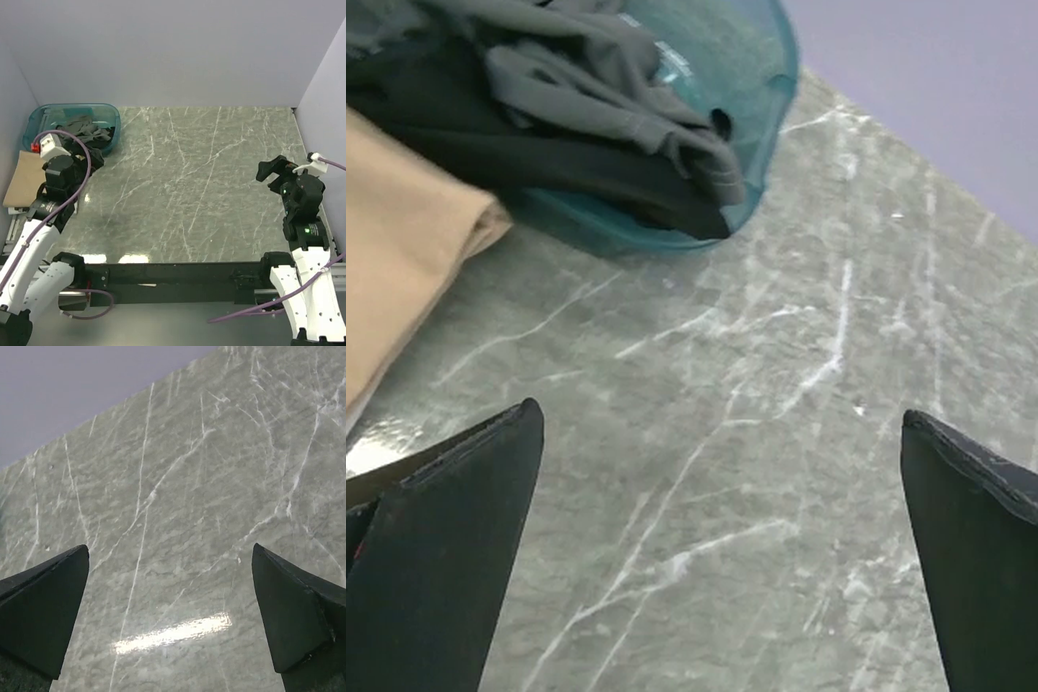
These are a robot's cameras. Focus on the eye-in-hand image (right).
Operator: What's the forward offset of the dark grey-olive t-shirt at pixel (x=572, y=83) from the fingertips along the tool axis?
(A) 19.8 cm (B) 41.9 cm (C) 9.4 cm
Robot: A
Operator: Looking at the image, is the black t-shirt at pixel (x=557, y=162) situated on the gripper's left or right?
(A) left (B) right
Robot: A
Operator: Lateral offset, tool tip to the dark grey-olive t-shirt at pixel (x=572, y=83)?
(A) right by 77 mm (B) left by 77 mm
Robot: B
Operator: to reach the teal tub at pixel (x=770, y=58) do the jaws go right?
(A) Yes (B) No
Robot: A
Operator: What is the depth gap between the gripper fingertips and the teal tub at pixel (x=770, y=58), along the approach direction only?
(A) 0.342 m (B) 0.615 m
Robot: A
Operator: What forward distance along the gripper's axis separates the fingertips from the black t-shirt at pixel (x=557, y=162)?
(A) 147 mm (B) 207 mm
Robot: A
